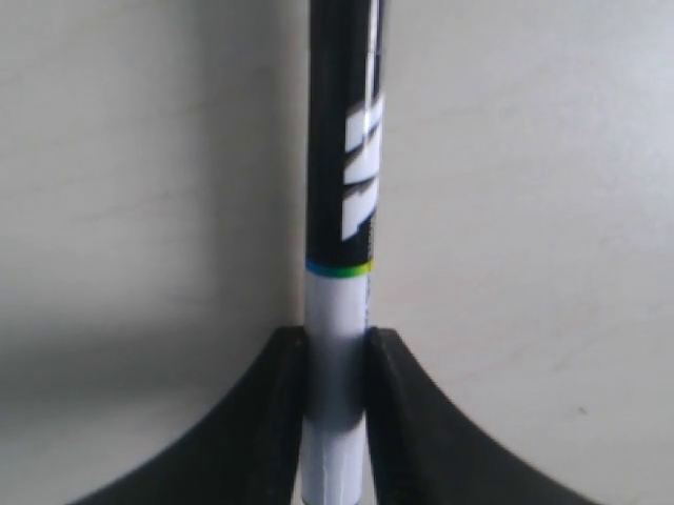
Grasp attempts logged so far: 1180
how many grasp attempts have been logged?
1180 grasp attempts
Does the pale worktop located at column 527, row 209 sit beyond the 20 cm mark from the camera? Write 1 for yes and 0 for no.
0
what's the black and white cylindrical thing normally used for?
Writing or drawing
Depth of pixel column 361, row 141 from the viewer? A rough figure will do.
That's 9 cm.
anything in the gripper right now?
Yes, a black and white pen or marker is between its two dark fingers.
At what distance from the camera does pixel column 275, row 422 appear? A rough figure will do.
It's roughly 8 cm from the lens.
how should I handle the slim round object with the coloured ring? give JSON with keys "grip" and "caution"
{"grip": "light, even pinch on the barrel", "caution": "it can roll or twist, so don't squeeze hard or let it slip"}
